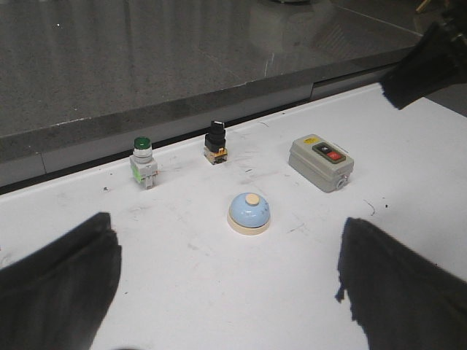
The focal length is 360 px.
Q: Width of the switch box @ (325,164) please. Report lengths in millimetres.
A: 73 mm wide.
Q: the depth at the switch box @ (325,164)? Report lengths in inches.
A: Approximately 22.6 in.
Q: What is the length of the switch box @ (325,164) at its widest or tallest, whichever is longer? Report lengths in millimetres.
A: Maybe 107 mm.
